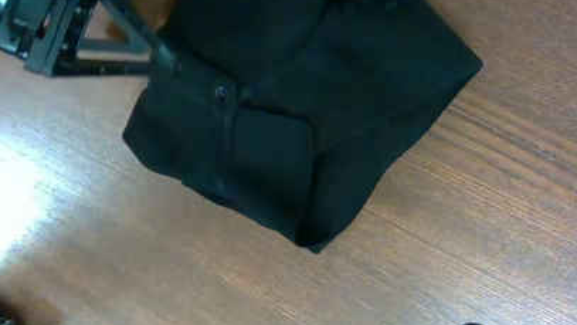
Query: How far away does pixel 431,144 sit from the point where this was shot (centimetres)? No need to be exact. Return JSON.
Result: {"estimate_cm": 34}
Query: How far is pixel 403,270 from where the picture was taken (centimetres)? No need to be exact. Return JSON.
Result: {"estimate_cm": 35}
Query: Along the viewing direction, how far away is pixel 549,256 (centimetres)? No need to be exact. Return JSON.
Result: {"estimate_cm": 33}
